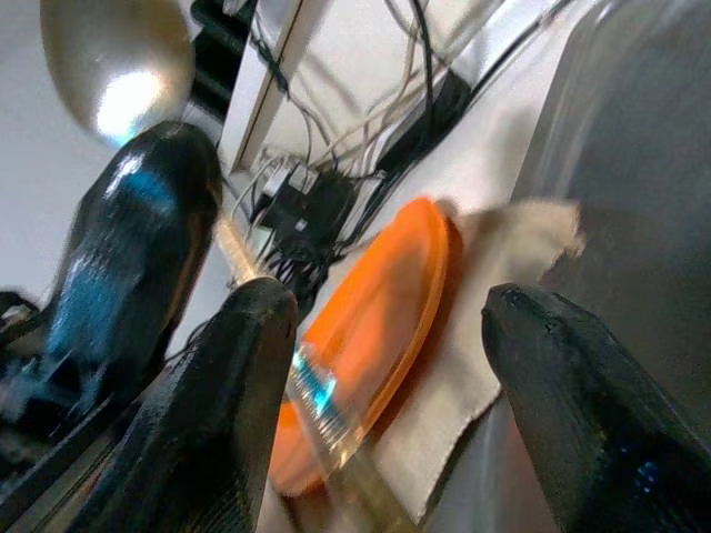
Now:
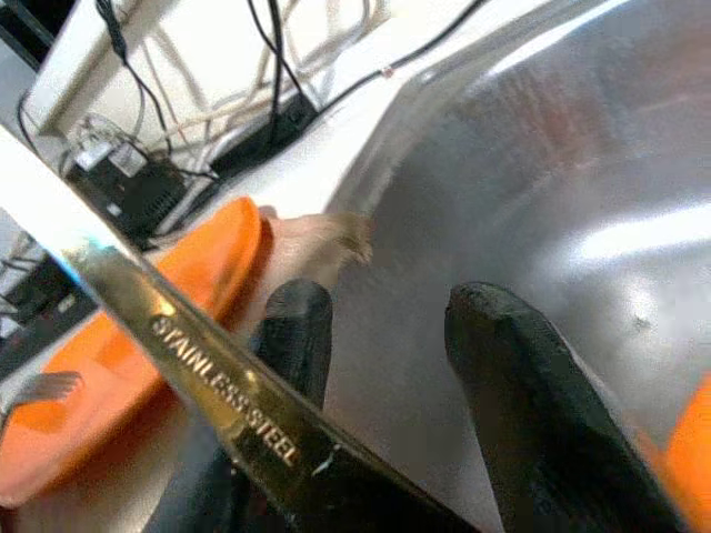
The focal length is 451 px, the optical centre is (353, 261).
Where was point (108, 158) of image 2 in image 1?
[286, 182]
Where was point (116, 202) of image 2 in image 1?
[301, 219]
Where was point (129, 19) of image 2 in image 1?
[282, 55]
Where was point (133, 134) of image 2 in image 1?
[302, 155]
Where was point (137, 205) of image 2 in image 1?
[318, 219]
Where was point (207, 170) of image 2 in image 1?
[372, 171]
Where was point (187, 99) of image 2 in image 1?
[342, 109]
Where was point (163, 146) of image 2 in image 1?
[329, 157]
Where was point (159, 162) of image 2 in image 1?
[326, 173]
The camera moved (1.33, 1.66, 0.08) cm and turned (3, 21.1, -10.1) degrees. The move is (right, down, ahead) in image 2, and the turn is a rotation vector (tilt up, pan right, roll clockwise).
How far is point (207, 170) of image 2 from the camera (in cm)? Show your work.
Same point in image 1: (372, 171)
Lens distortion: small
With the camera's turn undone = (372, 171) rotated by (-3, -21.1, 10.1) degrees = (216, 182)
Parallax in y = 182 − 170 = 12 px
Pixels from centre = 182 − 261 = -79 px
Depth = (focal length × move down − pixels from centre × move ahead) ÷ parallax = (451 × 1.66 − (-79) × 0.08) ÷ 12 = (748.66 − (-6.32)) ÷ 12 = 754.98 ÷ 12 = 62.9 cm
